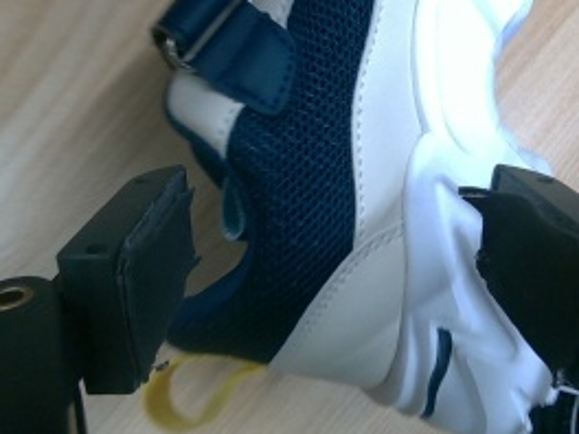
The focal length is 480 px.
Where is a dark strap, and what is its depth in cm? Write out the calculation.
Position in the image: (218, 38)
Endpoints: (206, 80), (264, 13)
Size in pixels = sqrt((264 - 206)**2 + (80 - 13)**2) = 89 px
Physical size ~ 2.1 cm
Distance from the camera = focal length * physical size / size in pixels = 480 * 2.1 / 89 = 11.3 cm
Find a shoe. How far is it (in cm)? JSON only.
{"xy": [332, 47], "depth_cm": 11.3}
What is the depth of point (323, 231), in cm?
11.3
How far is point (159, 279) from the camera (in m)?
0.086
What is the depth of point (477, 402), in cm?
11.8
